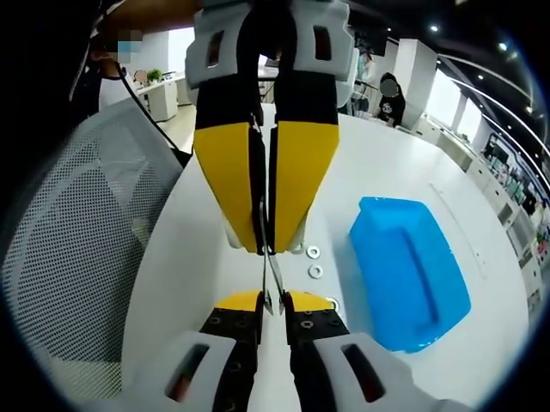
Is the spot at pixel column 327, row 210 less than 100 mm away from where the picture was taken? no
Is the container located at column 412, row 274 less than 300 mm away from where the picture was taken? yes
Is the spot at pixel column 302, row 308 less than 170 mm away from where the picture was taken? yes
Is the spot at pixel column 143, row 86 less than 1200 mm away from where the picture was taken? no
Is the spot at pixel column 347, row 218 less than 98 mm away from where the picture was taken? no
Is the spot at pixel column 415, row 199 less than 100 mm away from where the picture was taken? no
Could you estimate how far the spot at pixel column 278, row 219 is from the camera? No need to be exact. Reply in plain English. I'd estimate 62 mm.
